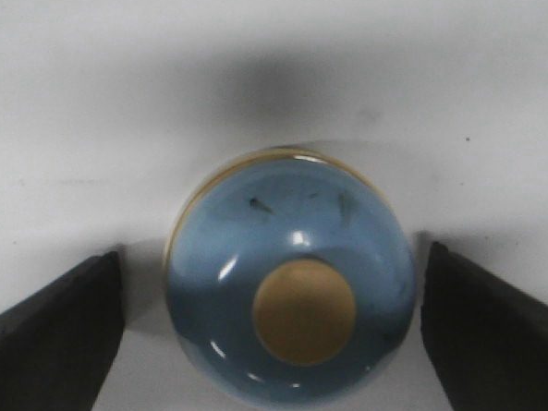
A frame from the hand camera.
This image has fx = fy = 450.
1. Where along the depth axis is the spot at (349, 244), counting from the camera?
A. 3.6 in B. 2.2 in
A
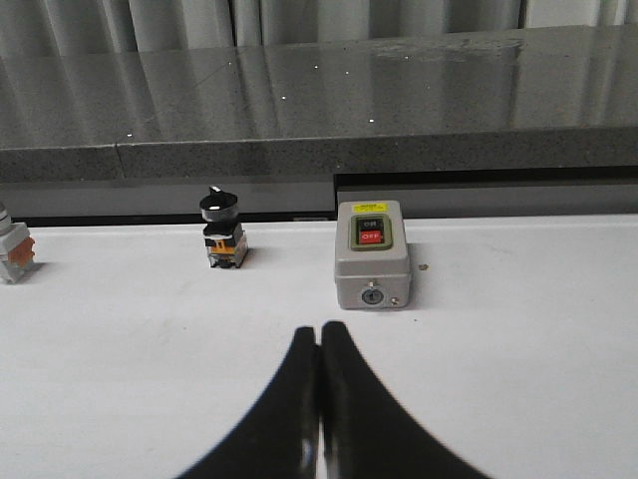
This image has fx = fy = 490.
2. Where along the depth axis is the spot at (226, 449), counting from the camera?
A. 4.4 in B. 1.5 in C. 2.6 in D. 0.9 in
C
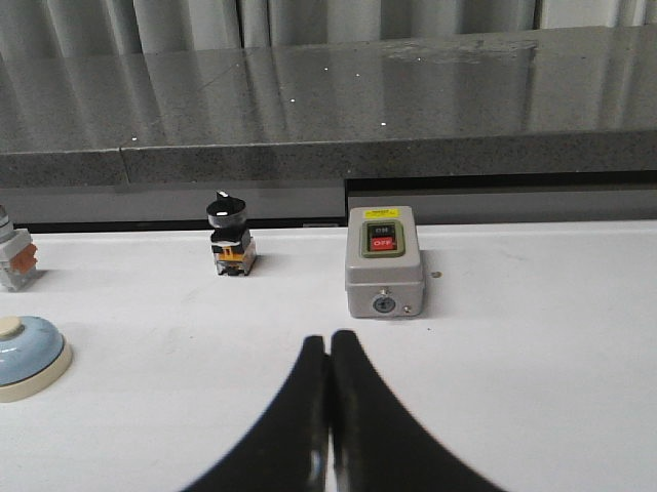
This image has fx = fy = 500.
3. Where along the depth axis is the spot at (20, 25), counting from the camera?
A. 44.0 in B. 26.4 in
A
